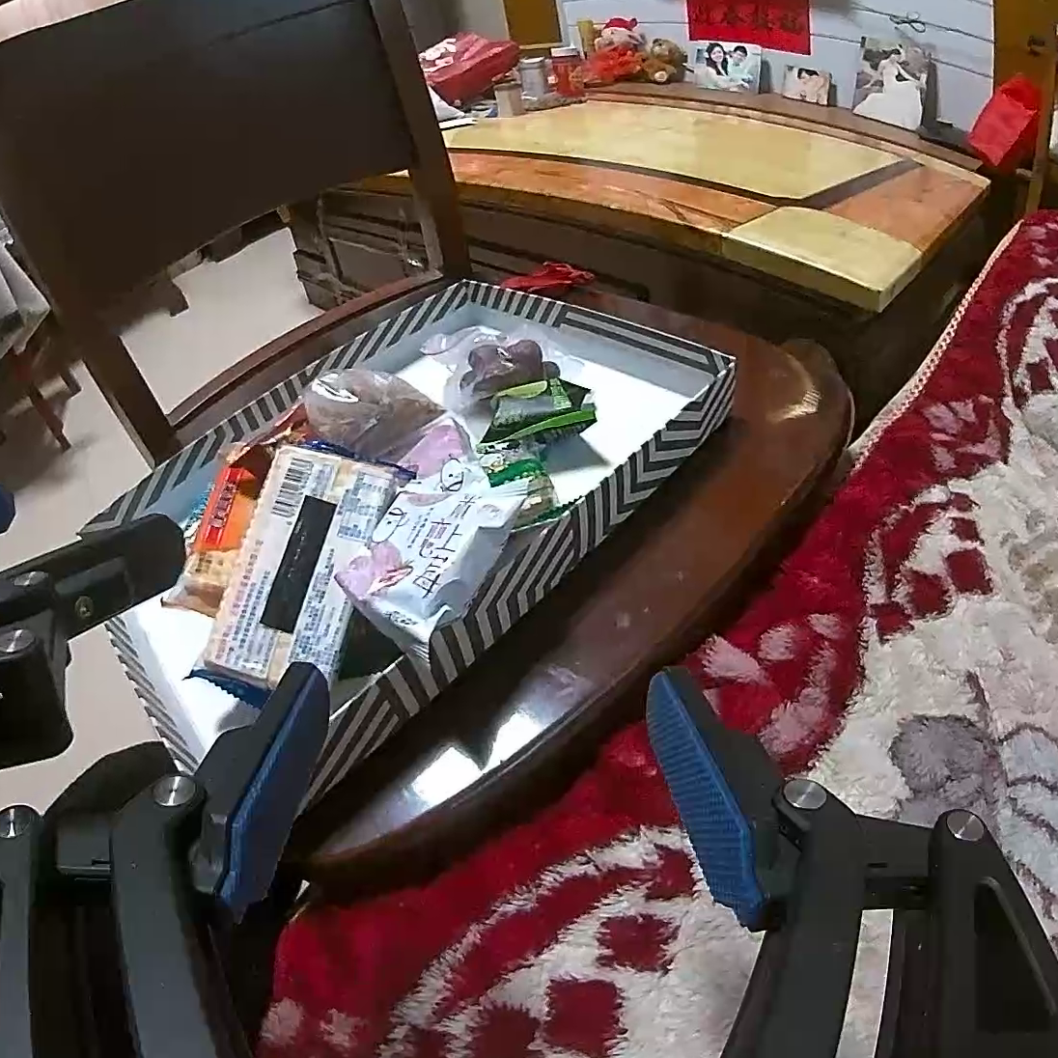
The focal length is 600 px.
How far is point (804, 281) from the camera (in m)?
0.446
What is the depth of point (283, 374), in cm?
46.3
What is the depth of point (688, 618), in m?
0.243
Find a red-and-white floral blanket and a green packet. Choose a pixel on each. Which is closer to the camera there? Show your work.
Red-and-white floral blanket: pixel (984, 628), depth ≈ 20.9 cm
Green packet: pixel (543, 410), depth ≈ 30.5 cm
Depths: 20.9 < 30.5
Closer: red-and-white floral blanket
